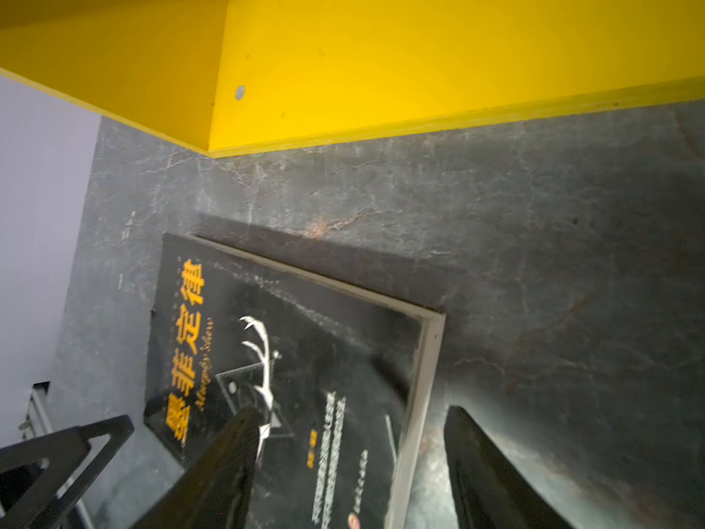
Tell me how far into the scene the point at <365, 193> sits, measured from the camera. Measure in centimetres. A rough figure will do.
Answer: 16
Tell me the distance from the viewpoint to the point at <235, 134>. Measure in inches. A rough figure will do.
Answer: 8
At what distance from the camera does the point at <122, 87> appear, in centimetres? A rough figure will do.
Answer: 17
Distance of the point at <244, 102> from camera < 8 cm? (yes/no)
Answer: No.
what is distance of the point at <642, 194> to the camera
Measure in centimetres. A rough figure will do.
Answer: 10
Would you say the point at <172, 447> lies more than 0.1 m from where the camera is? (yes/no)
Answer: Yes.
